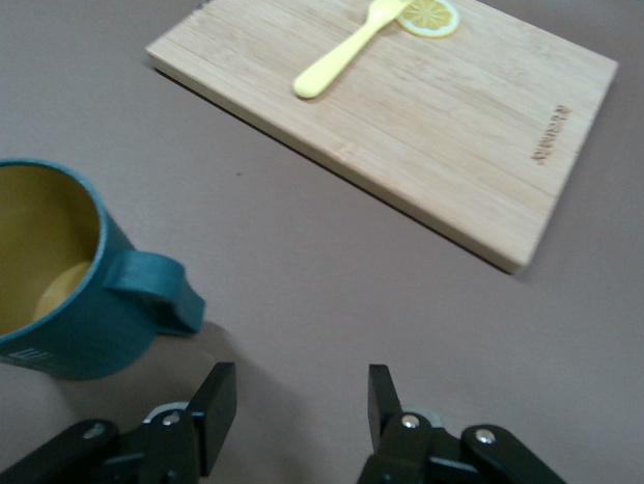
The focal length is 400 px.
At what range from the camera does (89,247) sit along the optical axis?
239mm

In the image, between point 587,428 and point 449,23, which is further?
point 449,23

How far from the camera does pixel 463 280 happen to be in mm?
265

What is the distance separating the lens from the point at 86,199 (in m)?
0.18

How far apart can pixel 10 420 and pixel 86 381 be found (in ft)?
0.13

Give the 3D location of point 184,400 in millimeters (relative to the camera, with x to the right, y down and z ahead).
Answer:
(-76, 88, 222)

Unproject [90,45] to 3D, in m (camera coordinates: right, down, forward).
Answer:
(-0.197, -0.168, 0.344)

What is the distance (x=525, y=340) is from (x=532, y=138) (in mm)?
155

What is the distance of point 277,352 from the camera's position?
0.24 meters

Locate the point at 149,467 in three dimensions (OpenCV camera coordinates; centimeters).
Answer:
(-3.8, 5.0, 8.7)

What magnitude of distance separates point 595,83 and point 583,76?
1.2cm

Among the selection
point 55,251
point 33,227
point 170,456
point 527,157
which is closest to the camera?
point 170,456

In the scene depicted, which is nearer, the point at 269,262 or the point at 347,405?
the point at 347,405

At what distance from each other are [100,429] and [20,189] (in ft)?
0.43

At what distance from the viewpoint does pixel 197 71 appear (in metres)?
0.32

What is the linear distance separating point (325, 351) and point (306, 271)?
53mm

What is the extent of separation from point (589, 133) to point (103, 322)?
1.207 feet

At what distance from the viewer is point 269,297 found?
0.25 meters

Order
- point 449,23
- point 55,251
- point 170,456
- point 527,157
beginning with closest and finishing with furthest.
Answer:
1. point 170,456
2. point 55,251
3. point 527,157
4. point 449,23

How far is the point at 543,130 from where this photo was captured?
309mm

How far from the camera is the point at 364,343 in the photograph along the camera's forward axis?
0.24m

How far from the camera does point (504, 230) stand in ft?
0.88

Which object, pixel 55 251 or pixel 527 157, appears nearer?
pixel 55 251
